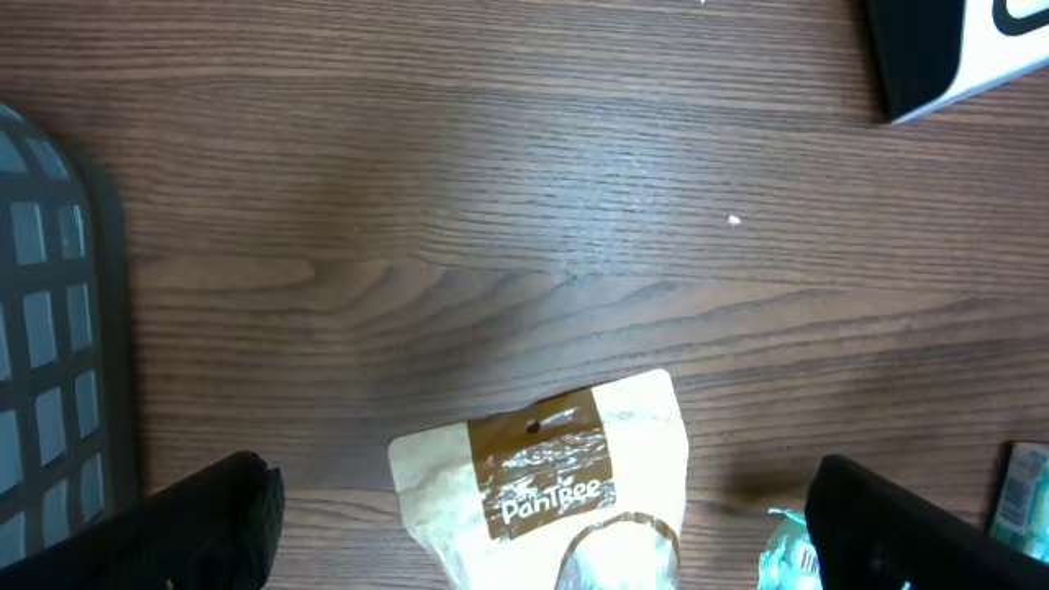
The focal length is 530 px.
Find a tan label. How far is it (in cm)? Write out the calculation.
Pixel: (541, 443)
Edges: (477, 484), (607, 447)
Size in pixels = sqrt((607 - 477)^2 + (484 - 447)^2) = 135 px
Real size: about 6.9 cm
Depth = focal length * real size / size in pixels = 530 * 6.9 / 135 = 27.1 cm
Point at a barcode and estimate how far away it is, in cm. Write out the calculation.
Pixel: (1013, 508)
Edges: (1011, 524), (1018, 479)
Size in pixels = sqrt((1018 - 1011)^2 + (524 - 479)^2) = 46 px
Real size: about 2.7 cm
Depth = focal length * real size / size in pixels = 530 * 2.7 / 46 = 31.1 cm
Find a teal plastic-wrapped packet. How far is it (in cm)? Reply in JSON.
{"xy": [789, 564], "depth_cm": 28.1}
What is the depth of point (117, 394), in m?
0.245
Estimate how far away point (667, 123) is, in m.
0.271
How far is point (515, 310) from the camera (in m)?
0.279
